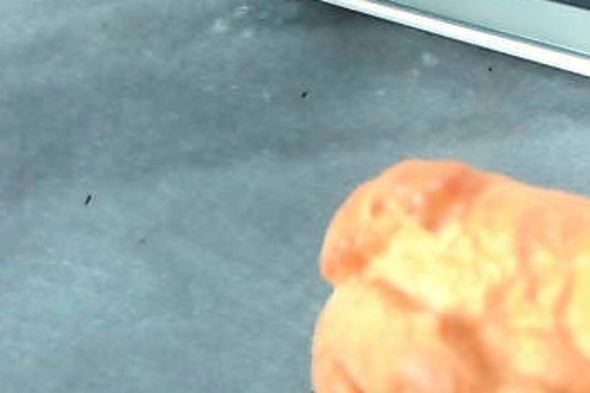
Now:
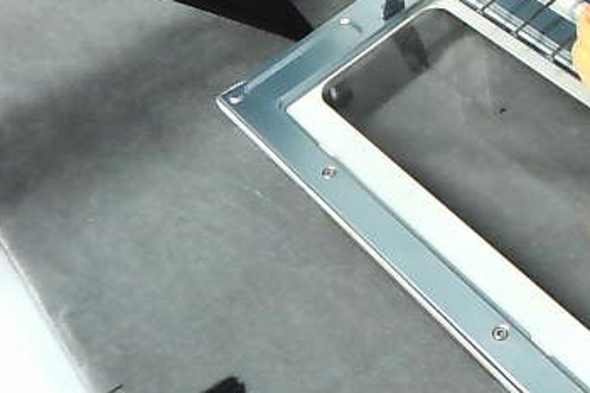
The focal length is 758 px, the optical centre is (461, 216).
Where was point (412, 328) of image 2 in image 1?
[271, 345]
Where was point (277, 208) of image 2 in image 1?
[93, 272]
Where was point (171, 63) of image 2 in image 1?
out of view
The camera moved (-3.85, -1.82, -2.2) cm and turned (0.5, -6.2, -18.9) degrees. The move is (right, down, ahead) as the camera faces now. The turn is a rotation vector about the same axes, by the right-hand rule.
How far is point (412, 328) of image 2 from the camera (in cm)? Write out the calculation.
In image 1: (271, 345)
Lens distortion: small
Corrected for the turn = (271, 345) rotated by (-0.5, 6.2, 18.9) degrees = (323, 295)
Disparity in x = 323 - 412 = -89 px
Pixels from centre = 323 - 461 = -138 px
Depth = (focal length * move right - pixels from centre * move ahead) / disparity = (758 * (-3.85) - (-138) * (-2.2)) / (-89) = (-2918.3 - 303.6) / (-89) = -3221.9 / (-89) = 36.2 cm
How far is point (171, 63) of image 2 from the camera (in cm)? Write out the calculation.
In image 1: out of view, so can't triangulate
Estimated depth ≈ 48.1 cm
